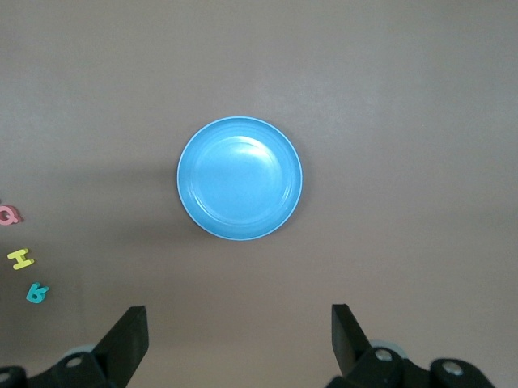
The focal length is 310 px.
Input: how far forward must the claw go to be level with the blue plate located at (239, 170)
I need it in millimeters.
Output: 356 millimeters
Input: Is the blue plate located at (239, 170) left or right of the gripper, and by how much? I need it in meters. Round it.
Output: 0.02 meters to the left
